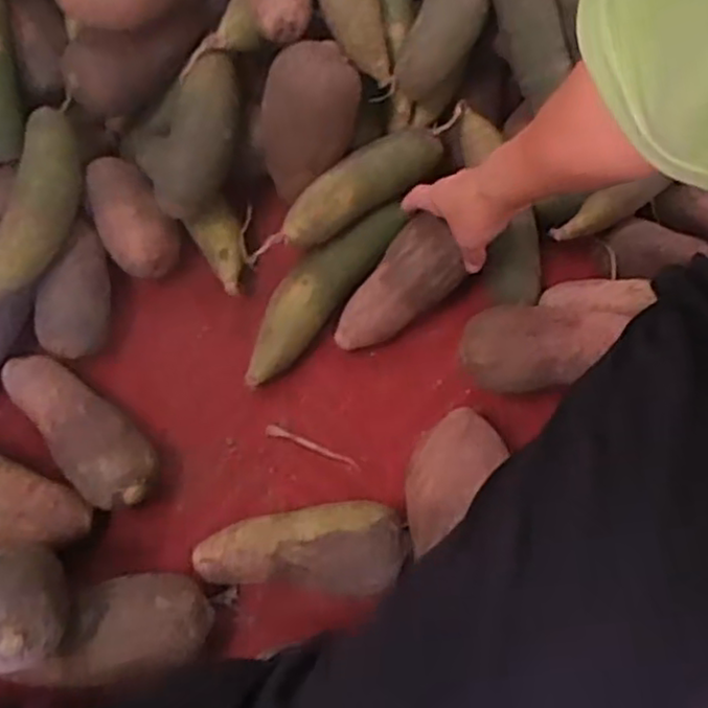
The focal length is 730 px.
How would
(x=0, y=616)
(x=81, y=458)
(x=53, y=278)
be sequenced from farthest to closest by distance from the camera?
(x=53, y=278)
(x=81, y=458)
(x=0, y=616)

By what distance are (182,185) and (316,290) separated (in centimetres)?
15.5

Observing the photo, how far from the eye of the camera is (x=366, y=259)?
0.715 metres

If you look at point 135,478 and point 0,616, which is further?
point 135,478

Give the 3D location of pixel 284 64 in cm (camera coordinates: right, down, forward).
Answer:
(-6.2, -26.3, 67.3)

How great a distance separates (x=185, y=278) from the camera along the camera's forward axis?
0.751 meters

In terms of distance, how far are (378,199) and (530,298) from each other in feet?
0.577

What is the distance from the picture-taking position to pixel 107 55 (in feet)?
2.354

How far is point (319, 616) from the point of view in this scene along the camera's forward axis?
0.603 metres

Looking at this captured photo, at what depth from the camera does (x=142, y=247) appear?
712 mm

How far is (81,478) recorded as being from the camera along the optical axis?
62.2 cm

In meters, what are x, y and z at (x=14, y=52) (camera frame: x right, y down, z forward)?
(-0.323, -0.287, 0.724)

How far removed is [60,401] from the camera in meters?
0.661

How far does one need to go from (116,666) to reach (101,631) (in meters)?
0.029

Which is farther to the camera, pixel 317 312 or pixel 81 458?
pixel 317 312

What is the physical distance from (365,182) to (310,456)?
10.37 inches

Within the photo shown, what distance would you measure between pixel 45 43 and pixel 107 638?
1.833ft

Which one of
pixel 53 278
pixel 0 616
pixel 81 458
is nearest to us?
pixel 0 616

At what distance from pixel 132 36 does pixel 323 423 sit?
412 mm

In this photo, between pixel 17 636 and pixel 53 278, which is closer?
pixel 17 636

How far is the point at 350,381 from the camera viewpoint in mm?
712

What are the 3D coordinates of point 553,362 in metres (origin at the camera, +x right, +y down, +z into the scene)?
(0.172, 0.007, 0.616)

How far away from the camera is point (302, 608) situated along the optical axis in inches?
24.10
